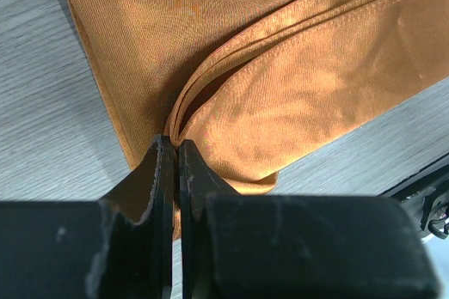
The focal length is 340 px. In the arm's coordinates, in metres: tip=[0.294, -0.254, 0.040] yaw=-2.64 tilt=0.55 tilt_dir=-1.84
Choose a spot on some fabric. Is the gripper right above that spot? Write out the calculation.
Fabric: at (268, 23)
Spot straight below the gripper: (159, 122)
Offset right in the image ≈ 0.061 m
Offset up in the image ≈ 0.042 m
Image right, in the arm's axes = (cos(yaw), sin(yaw)) = (cos(-2.64), sin(-2.64)) = (-0.877, -0.481)
Image up, in the arm's axes = (-sin(yaw), cos(yaw)) = (0.481, -0.877)
Move = offset right × image right + offset up × image up = 0.061 × (-0.877, -0.481) + 0.042 × (0.481, -0.877) = (-0.033, -0.066) m
Goal = tip + move = (0.294, -0.254) + (-0.033, -0.066) = (0.261, -0.320) m
Distance to move = √((-0.033)² + (-0.066)²) = 0.074 m
Lined up (within 0.02 m)? 0.074 ≥ 0.02, so no
